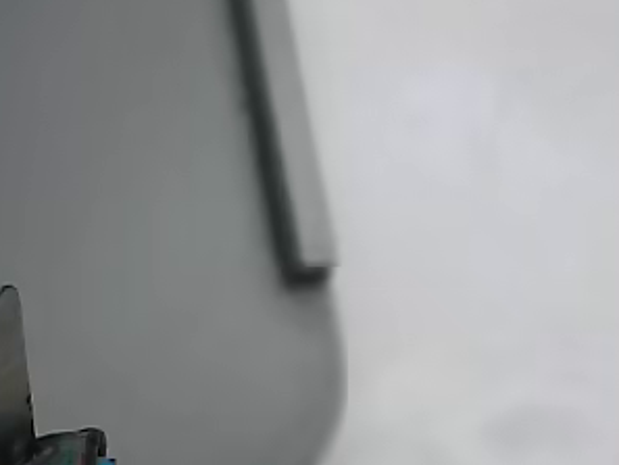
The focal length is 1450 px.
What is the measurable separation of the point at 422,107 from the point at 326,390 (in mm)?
90

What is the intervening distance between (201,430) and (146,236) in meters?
0.035

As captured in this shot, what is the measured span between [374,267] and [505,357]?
0.034 meters

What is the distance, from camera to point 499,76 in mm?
319

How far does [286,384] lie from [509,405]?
0.073 m

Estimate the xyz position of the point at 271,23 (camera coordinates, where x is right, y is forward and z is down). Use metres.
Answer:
(-0.006, 0.246, -0.036)

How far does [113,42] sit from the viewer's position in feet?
0.850

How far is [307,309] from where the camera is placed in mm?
250

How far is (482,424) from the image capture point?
30.1 centimetres

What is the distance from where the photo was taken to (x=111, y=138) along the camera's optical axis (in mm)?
256

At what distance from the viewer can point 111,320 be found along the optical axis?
250 millimetres

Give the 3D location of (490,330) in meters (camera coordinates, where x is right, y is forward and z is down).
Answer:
(0.039, 0.306, 0.021)

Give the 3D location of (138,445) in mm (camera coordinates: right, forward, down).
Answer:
(-29, 246, 37)

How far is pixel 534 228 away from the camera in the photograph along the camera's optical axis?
31.2cm

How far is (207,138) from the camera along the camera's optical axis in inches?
10.03

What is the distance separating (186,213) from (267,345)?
0.089 ft

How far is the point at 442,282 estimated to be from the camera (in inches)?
12.12

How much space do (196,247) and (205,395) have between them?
2.6 centimetres
